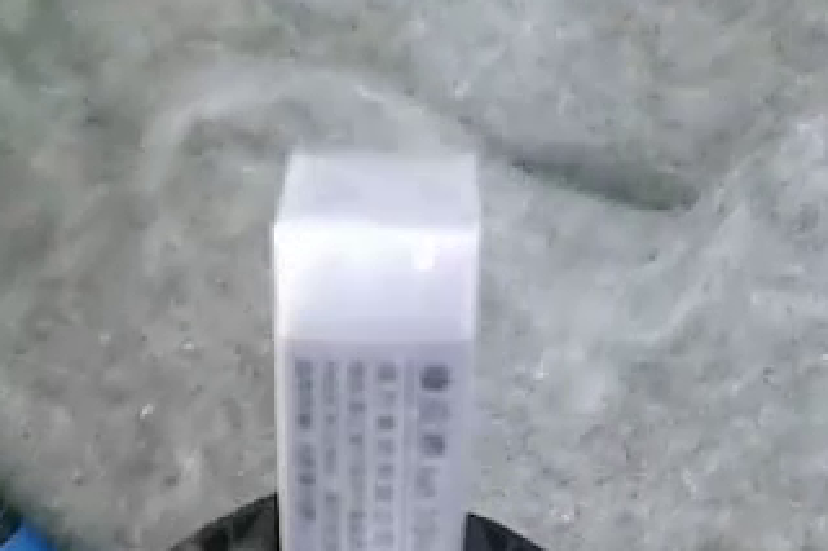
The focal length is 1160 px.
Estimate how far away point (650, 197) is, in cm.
20.3
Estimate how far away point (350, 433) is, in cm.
11.2
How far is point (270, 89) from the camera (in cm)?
20.0
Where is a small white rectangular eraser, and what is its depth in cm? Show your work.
Position in the image: (373, 433)
Edge pixels: (278, 465), (464, 465)
Apparent size = 464 - 278 = 186 px
Physical size ≈ 1.8 cm
Depth = focal length × physical size / apparent size = 1160 × 1.8 / 186 = 11.2 cm
